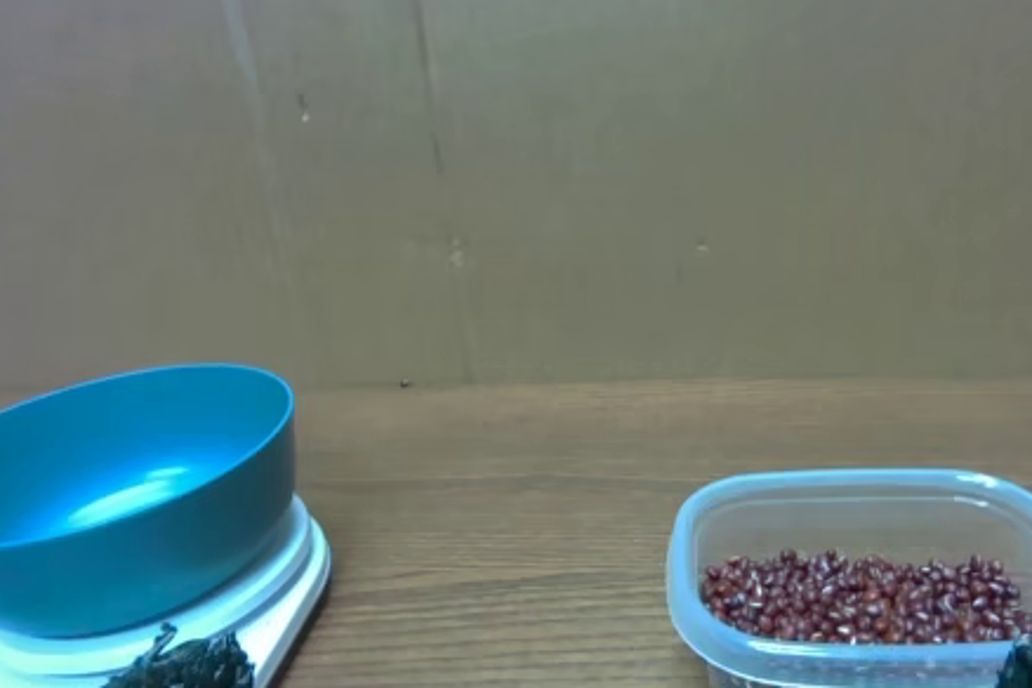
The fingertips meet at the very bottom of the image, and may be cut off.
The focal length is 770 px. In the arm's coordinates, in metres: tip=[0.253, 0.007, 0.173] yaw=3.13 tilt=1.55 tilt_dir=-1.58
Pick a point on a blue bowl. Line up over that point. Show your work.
Blue bowl: at (111, 547)
Where the gripper would land: below the picture
Error right in the picture ≈ -0.206 m
Error up in the picture ≈ 0.171 m
Picture right, in the arm's axes = (cos(yaw), sin(yaw)) = (cos(3.13), sin(3.13)) = (-1.000, 0.012)
Picture up, in the arm's axes = (-sin(yaw), cos(yaw)) = (-0.012, -1.000)
Move = error right × picture right + error up × picture up = -0.206 × (-1.000, 0.012) + 0.171 × (-0.012, -1.000) = (0.204, -0.173) m
Target = tip + move = (0.253, 0.007) + (0.204, -0.173) = (0.457, -0.166) m
Length of the move = √(0.204² + (-0.173)²) = 0.267 m
Lined up before the move (within 0.02 m)? 0.267 ≥ 0.02, so no
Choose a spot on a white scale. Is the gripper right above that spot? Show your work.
White scale: at (3, 677)
Where the gripper would land: below the picture
Error right in the picture ≈ -0.280 m
Error up in the picture ≈ 0.173 m
Picture right, in the arm's axes = (cos(yaw), sin(yaw)) = (cos(3.13), sin(3.13)) = (-1.000, 0.012)
Picture up, in the arm's axes = (-sin(yaw), cos(yaw)) = (-0.012, -1.000)
Move = error right × picture right + error up × picture up = -0.280 × (-1.000, 0.012) + 0.173 × (-0.012, -1.000) = (0.278, -0.176) m
Target = tip + move = (0.253, 0.007) + (0.278, -0.176) = (0.531, -0.169) m
Length of the move = √(0.278² + (-0.176)²) = 0.329 m
Lined up (within 0.02 m)? 0.329 ≥ 0.02, so no
